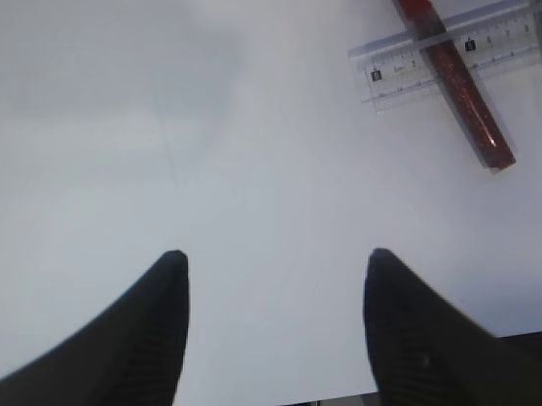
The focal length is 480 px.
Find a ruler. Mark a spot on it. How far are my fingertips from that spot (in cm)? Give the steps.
Where the fingertips would meet: pixel (277, 282), depth ≈ 12.0 cm
Ruler: pixel (495, 36), depth ≈ 25.1 cm
Forward = object depth − fingertip depth = 25.1 − 12.0 = 13.1 cm
Right of the fingertips ≈ 11.6 cm
Down from the fingertips ≈ -9.4 cm
Total distance = √(forward² + right² + down²) = √(13.1² + 11.6² + (-9.4)²) = 19.9 cm
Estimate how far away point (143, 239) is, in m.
0.278
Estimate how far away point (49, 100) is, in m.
0.261
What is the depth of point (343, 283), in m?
0.286
